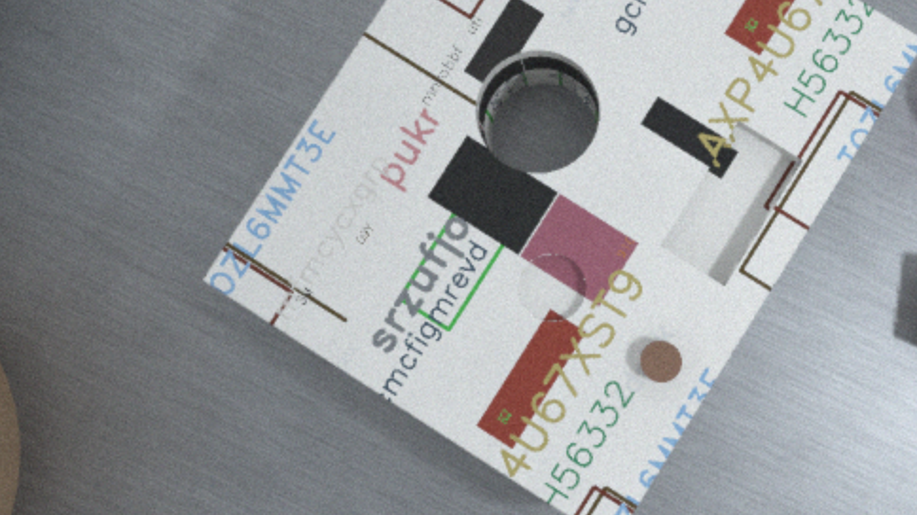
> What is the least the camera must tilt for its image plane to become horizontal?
6°
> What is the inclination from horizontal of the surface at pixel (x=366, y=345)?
0°
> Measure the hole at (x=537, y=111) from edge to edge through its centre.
43 mm
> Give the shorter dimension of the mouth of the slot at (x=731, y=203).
26 mm
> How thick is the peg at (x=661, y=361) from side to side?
14 mm
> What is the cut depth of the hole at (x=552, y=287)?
4 mm
